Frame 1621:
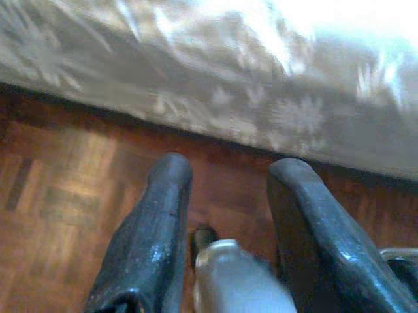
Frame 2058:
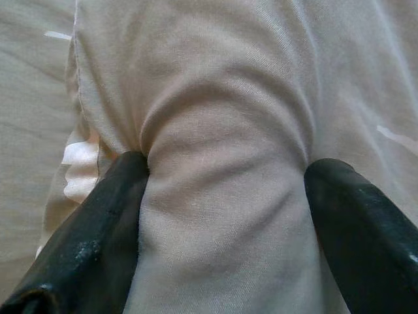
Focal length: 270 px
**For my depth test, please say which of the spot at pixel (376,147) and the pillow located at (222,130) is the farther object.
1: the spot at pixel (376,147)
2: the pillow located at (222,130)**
1

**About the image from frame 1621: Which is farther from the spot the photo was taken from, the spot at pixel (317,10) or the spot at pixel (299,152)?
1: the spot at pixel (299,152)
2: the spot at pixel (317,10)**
1

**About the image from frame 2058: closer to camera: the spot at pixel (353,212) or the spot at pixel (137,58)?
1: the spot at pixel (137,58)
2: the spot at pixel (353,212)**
2

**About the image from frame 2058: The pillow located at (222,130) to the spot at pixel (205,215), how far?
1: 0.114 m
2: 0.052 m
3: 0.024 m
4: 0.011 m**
3

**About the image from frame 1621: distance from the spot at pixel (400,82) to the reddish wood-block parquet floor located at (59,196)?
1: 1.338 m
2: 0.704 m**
2

